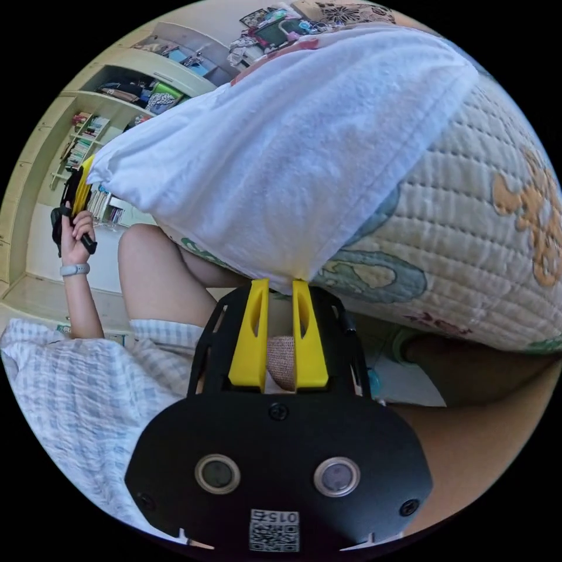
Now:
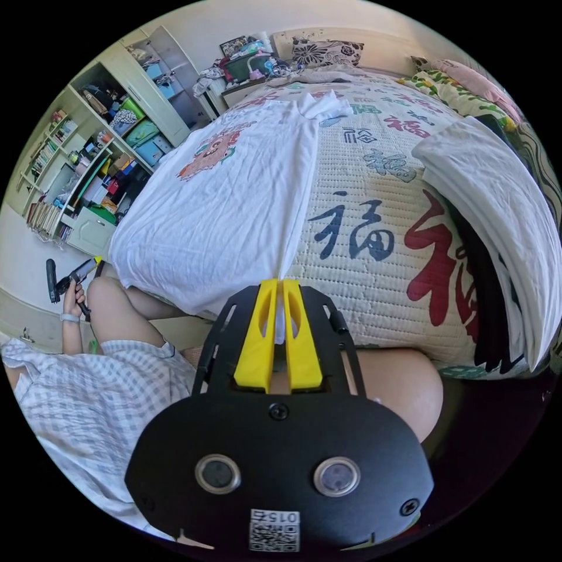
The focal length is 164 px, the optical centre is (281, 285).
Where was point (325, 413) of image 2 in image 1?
on the gripper
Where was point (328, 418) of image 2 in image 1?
on the gripper
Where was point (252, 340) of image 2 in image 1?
moved
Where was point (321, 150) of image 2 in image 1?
out of view
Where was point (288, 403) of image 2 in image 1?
on the gripper
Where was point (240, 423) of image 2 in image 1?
on the gripper
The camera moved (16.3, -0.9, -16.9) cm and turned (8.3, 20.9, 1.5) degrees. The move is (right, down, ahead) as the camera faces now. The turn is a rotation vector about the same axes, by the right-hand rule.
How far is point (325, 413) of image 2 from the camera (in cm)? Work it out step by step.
Same point in image 1: it moves with the camera, so can't triangulate
Depth by eye ≈ 4.3 cm
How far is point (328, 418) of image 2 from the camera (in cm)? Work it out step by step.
Same point in image 1: it moves with the camera, so can't triangulate
Depth by eye ≈ 4.2 cm
